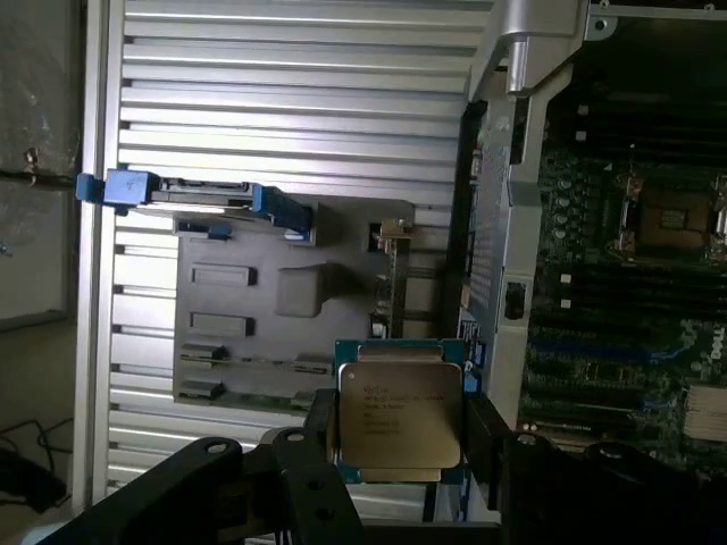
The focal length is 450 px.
The range from the camera to the cpu located at (398, 410) is 141 mm.
The picture puts point (299, 328) at a depth of 417 mm.
Point (57, 401) has a depth from the camera of 1361 mm.
Of point (582, 74) and point (429, 375), the camera is farther from point (582, 74).
How much farther point (56, 66) is than point (431, 407) from the camera: 1024 mm.
The 3D distance between the cpu located at (398, 410) and point (429, 375) comes to 15 mm.
Along the camera's viewing axis, point (152, 402) is 444 mm out.
